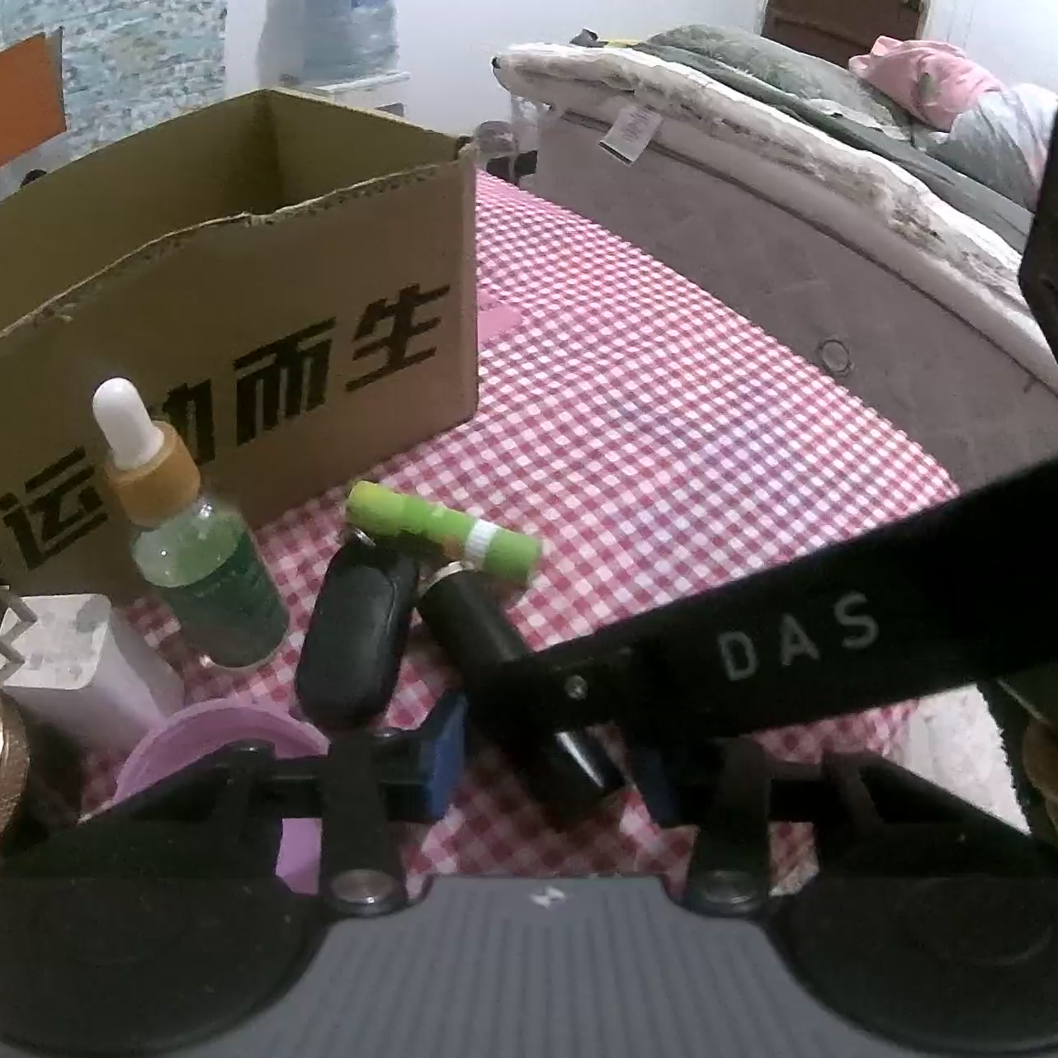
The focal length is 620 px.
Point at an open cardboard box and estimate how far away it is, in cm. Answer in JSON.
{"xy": [228, 273], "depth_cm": 12.5}
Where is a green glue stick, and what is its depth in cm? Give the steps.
Pixel: (442, 529)
Opposite edges: (346, 499), (537, 567)
Size in pixels = sqrt((537 - 346)^2 + (567 - 499)^2) = 203 px
Real size ≈ 6.4 cm
Depth = focal length * real size / size in pixels = 620 * 6.4 / 203 = 19.5 cm
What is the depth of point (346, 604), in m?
0.169
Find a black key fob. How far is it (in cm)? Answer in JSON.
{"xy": [360, 636], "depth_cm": 16.3}
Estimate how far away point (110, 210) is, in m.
0.221
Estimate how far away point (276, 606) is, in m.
0.160
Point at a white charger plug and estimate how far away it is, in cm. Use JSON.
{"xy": [63, 661], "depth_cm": 11.4}
